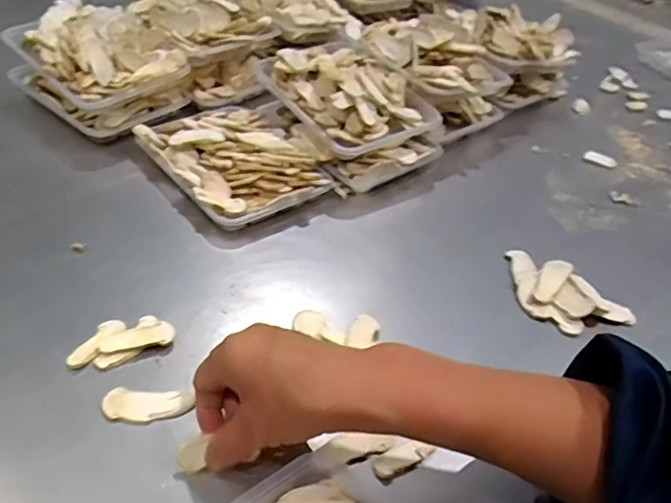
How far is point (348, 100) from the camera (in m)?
0.567
